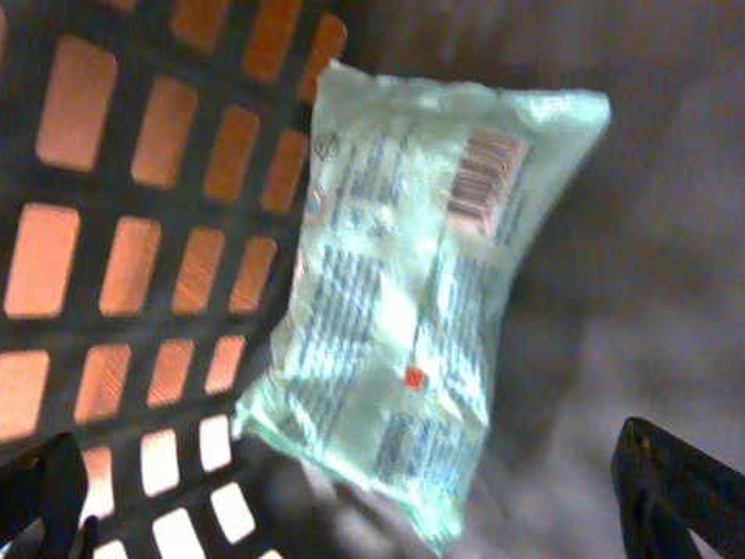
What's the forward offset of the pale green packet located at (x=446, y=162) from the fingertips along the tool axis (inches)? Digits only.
2.3
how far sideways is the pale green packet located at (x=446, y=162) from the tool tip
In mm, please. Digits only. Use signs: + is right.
29
